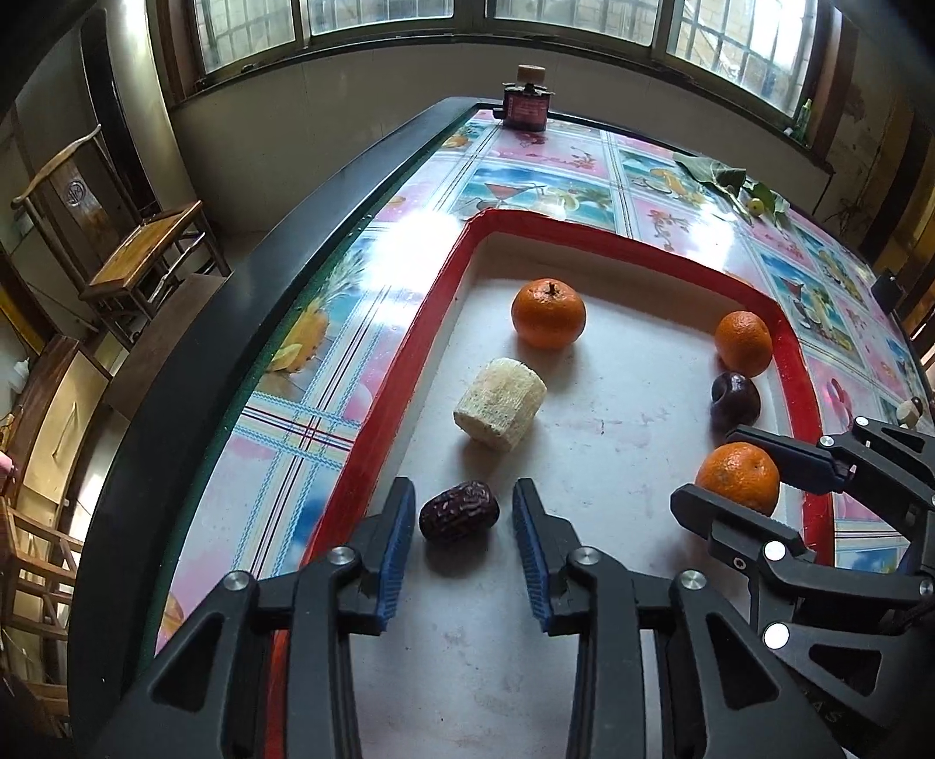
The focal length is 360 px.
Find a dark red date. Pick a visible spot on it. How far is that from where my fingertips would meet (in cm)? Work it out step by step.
Where the fingertips would meet: at (463, 488), depth ~ 13.1 cm
Dark red date: at (459, 512), depth ~ 11.3 cm
Forward = object depth - fingertip depth = 11.3 - 13.1 = -1.8 cm
Right of the fingertips ~ -0.1 cm
Down from the fingertips ~ 0.4 cm
Distance = sqrt(forward**2 + right**2 + down**2) = sqrt((-1.8)**2 + (-0.1)**2 + 0.4**2) = 1.8 cm
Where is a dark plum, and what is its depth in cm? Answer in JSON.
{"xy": [734, 402], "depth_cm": 13.0}
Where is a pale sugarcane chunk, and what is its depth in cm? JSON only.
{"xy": [500, 403], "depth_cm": 12.5}
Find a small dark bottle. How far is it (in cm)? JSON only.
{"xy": [526, 105], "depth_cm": 33.1}
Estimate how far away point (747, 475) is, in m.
0.102
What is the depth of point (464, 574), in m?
0.117
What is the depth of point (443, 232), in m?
0.225
